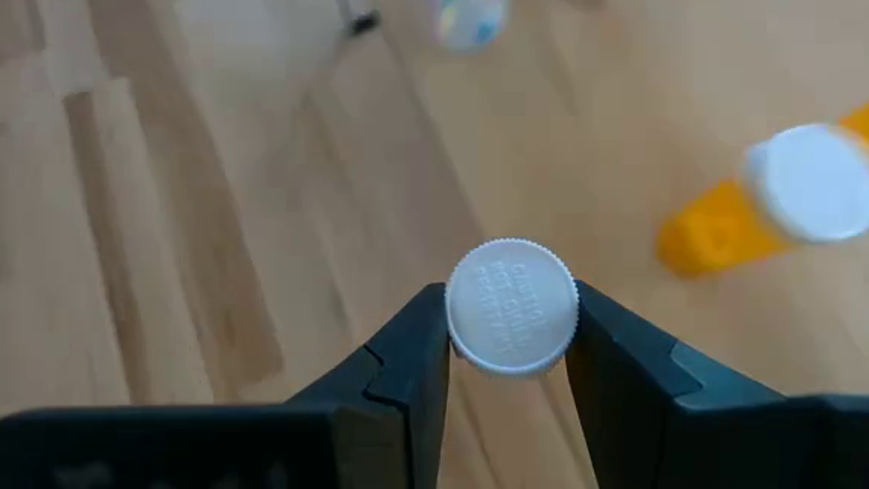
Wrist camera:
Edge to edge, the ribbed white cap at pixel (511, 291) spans 2.5cm.
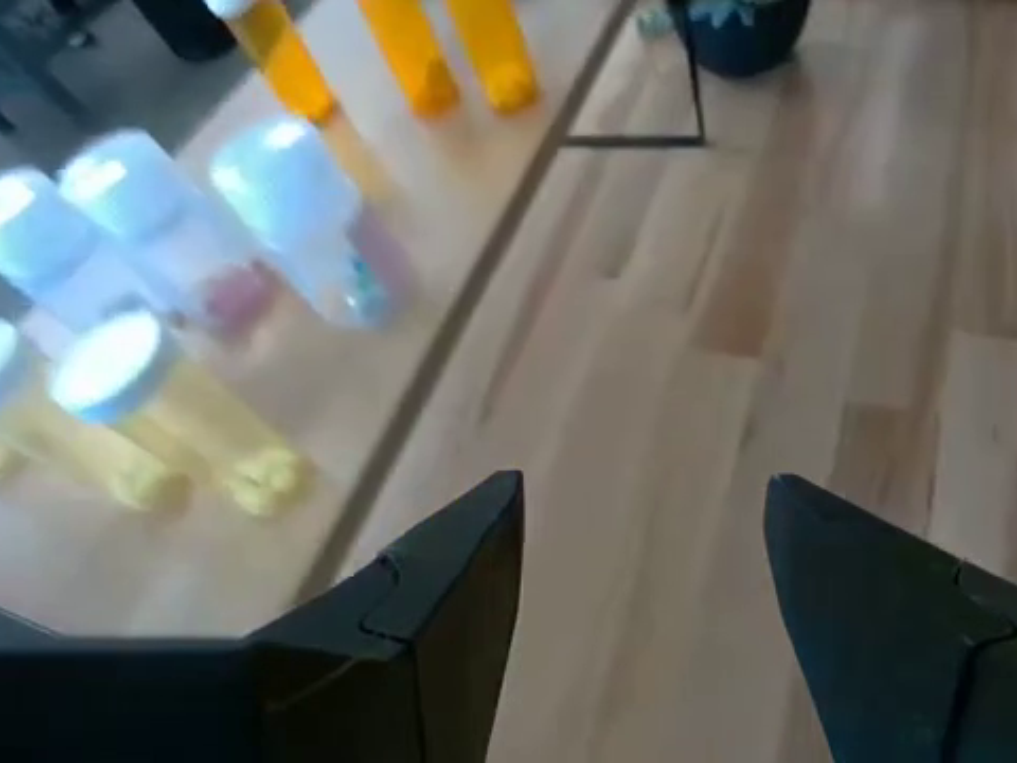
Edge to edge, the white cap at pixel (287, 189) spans 3.1cm.
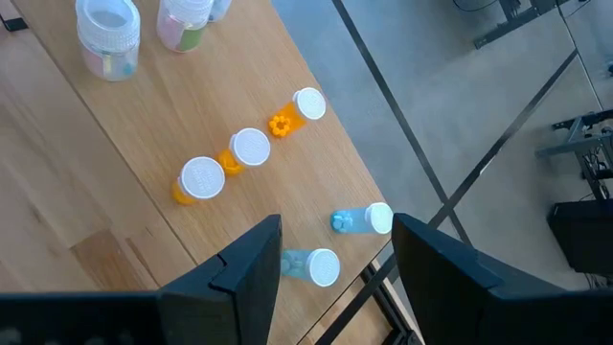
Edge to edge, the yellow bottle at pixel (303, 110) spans 2.3cm.
